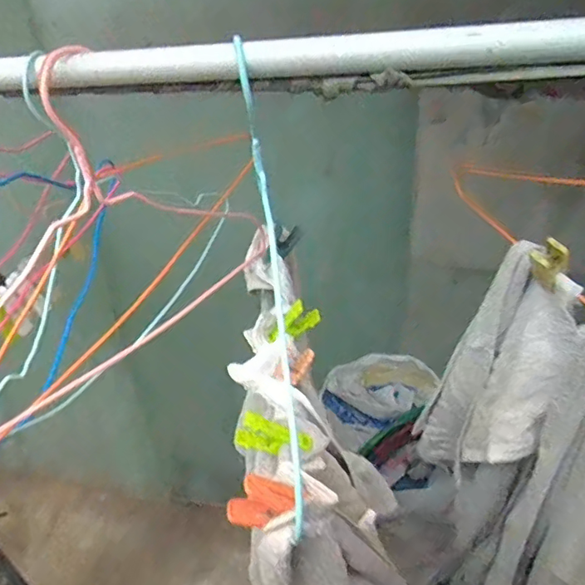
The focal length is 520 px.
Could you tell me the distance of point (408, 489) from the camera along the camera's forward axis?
0.89 m

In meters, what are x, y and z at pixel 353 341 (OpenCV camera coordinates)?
(0.143, 0.113, 1.210)

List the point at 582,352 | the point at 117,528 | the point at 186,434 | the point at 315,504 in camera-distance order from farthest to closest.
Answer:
the point at 117,528
the point at 186,434
the point at 582,352
the point at 315,504

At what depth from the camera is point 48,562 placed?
5.190 feet

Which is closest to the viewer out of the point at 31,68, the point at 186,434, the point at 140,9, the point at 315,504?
the point at 315,504

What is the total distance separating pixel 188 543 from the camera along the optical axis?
151.6 centimetres

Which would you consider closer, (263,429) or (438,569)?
(263,429)

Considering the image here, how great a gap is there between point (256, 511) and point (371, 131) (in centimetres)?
70.4

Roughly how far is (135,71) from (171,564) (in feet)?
4.84

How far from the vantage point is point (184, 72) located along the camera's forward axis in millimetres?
354

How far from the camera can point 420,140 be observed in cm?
86.6

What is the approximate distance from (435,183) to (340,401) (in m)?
0.45

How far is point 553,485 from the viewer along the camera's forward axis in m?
0.53

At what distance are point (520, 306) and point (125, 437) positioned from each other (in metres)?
1.30

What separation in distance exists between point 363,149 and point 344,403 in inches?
18.84

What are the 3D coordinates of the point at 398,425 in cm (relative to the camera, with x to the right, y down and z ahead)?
(18.7, 23.6, 91.5)

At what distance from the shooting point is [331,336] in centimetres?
122.3

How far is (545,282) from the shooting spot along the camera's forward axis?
0.46 m

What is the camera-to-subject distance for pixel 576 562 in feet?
1.65

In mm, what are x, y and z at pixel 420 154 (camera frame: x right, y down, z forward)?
(221, -236, 891)

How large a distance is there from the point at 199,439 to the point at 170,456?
15.3 cm

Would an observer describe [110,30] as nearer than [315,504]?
No

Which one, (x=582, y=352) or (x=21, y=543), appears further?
(x=21, y=543)
